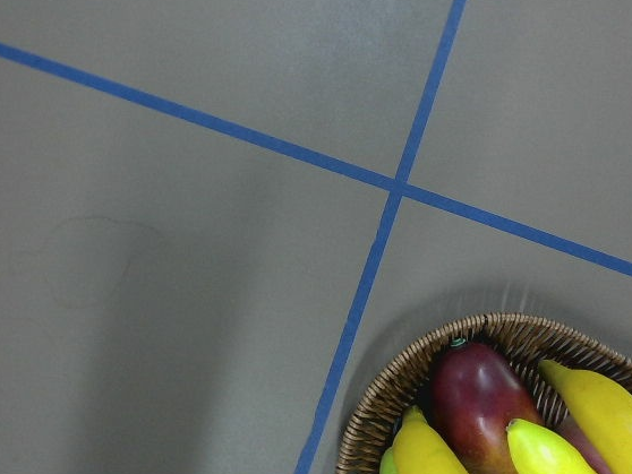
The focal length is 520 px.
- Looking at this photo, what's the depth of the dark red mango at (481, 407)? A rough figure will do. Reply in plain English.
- 33 cm or so.
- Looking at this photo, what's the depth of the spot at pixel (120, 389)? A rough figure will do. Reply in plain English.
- 37 cm or so.
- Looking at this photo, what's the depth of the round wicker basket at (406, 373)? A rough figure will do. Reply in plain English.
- 36 cm or so.
